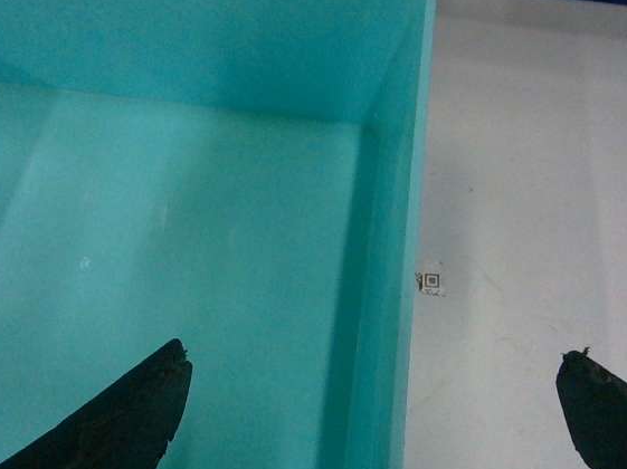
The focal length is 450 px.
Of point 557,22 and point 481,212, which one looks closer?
point 481,212

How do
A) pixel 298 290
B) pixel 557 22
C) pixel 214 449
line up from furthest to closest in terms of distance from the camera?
pixel 557 22 > pixel 298 290 > pixel 214 449

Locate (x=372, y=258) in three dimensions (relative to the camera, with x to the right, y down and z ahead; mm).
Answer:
(31, 13, 231)

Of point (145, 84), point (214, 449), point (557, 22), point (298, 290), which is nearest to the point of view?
point (214, 449)

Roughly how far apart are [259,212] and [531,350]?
0.162 m

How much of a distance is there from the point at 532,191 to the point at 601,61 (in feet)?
0.399

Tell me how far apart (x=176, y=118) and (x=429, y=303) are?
0.611ft

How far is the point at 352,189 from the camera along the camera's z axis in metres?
0.258

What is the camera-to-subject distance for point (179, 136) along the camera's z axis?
0.902 ft

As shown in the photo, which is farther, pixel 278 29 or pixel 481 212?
pixel 481 212

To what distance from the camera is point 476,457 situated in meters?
0.202

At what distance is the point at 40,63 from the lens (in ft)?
0.899

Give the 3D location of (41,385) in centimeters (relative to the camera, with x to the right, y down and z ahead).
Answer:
(-13.2, 7.4, 22.0)

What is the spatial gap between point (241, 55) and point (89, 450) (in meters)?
0.211

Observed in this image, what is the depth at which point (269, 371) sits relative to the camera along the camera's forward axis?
22.0 centimetres

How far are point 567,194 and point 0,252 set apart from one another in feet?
1.057

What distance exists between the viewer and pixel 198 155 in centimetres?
26.9

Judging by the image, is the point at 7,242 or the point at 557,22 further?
the point at 557,22

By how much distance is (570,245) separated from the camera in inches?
9.69

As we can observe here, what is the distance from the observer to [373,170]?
0.856 feet

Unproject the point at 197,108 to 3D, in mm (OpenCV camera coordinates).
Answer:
(-71, -77, 282)

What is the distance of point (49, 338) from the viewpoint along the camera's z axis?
0.754ft

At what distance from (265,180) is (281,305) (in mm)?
75
